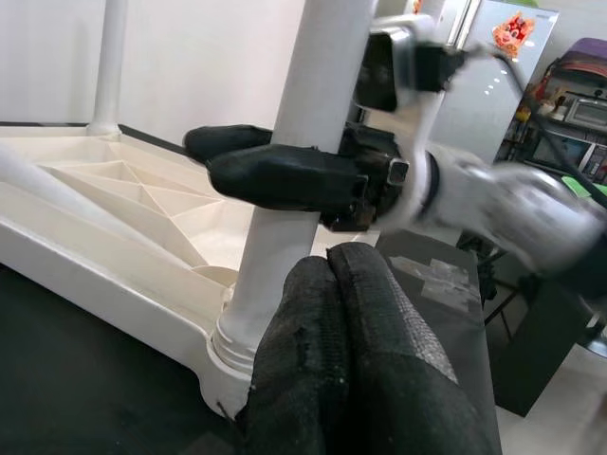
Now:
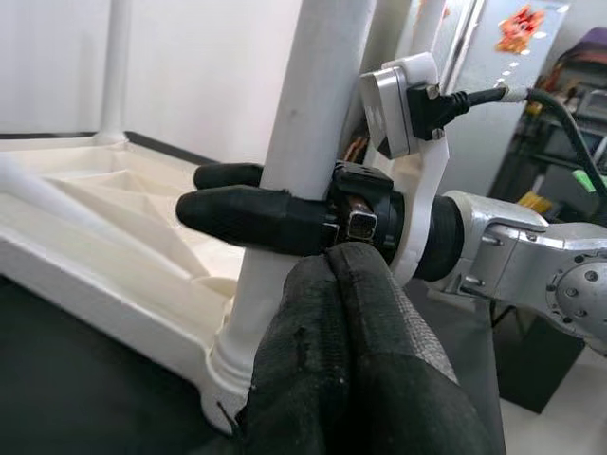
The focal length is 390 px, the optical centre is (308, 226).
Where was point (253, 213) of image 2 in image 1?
moved
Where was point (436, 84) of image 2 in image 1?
moved
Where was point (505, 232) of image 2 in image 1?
moved
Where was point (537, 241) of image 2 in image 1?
moved
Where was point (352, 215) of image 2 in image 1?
moved
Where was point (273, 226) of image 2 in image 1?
moved
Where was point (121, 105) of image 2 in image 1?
[115, 98]
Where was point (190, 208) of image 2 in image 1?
moved
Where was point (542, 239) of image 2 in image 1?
moved
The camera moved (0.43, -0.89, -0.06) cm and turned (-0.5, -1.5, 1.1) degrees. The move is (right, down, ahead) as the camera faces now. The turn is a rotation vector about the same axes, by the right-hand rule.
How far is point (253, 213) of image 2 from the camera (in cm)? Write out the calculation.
Match in image 1: it moved, so can't triangulate
Depth ≈ 15.7 cm
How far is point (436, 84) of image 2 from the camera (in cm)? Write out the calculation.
Match in image 1: it moved, so can't triangulate
Depth ≈ 16.3 cm
